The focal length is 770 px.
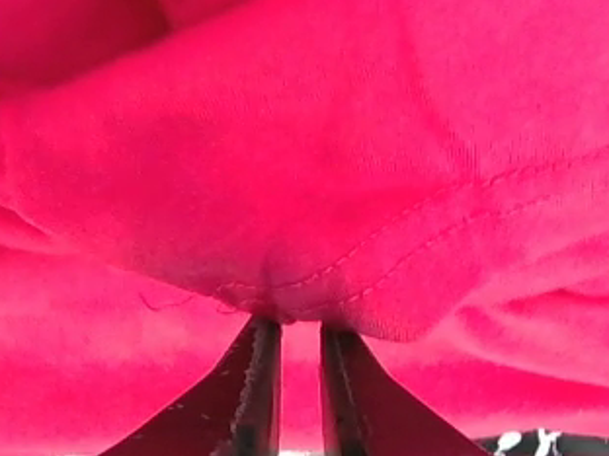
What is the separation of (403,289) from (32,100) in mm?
67

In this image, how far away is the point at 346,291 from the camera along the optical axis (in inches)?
5.12

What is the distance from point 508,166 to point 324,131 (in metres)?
0.033

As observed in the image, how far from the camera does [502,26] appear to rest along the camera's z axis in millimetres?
118

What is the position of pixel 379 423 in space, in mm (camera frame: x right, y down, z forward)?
(9, 23, 91)

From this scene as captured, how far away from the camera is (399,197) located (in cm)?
12.7

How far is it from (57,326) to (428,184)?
3.10 inches

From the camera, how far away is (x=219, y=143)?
0.386ft

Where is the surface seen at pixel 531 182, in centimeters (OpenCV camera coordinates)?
(3.9, -0.8, 13.2)

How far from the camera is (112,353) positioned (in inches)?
6.25

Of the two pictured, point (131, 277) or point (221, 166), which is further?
point (131, 277)

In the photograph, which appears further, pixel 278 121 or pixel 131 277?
pixel 131 277

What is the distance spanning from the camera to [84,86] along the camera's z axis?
0.375 ft

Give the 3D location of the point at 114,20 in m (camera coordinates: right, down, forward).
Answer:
(-0.030, -0.033, 0.121)

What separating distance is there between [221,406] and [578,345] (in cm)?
9.7

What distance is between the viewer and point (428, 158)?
0.125m

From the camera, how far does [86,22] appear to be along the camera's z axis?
0.393 ft

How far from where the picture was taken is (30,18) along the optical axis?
0.117m

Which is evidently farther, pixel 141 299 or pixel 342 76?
pixel 141 299

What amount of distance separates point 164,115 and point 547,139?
0.211 ft

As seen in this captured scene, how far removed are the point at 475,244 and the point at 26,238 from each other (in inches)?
2.91
